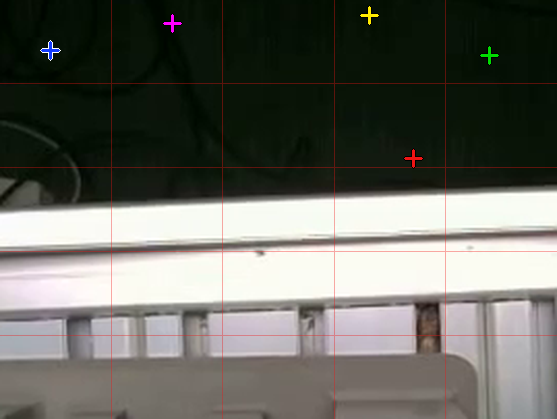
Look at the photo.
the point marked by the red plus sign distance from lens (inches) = 43.4
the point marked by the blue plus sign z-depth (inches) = 46.2
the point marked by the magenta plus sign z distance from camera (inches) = 45.5
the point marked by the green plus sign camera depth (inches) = 43.5
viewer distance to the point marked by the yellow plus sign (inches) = 44.4
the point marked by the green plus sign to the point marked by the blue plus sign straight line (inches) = 23.3
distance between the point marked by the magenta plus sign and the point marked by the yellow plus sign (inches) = 10.4
